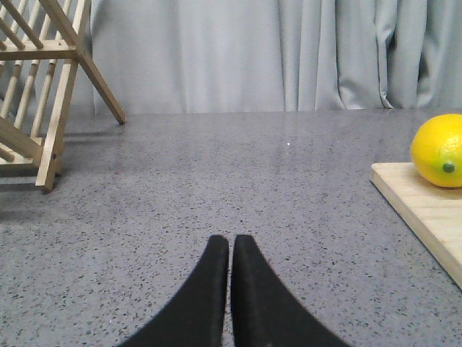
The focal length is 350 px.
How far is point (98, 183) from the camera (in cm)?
40.6
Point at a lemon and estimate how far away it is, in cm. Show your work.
Pixel: (438, 150)
Opposite edges: (436, 116), (436, 185)
Size in pixels = 185 - 116 = 69 px
Real size ≈ 6.4 cm
Depth = focal length · real size / size in pixels = 350 · 6.4 / 69 = 32.5 cm
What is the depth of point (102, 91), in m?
0.54
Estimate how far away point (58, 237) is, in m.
0.30
